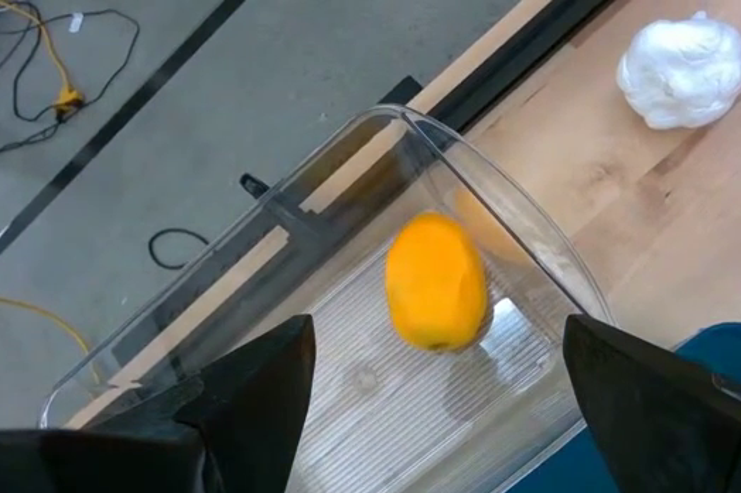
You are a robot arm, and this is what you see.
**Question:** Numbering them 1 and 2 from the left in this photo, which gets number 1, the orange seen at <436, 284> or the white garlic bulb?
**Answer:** The orange.

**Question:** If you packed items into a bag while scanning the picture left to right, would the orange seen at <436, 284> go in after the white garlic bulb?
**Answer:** No.

